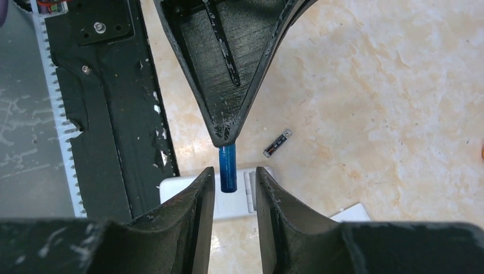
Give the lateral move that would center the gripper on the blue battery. 0.5 centimetres left.
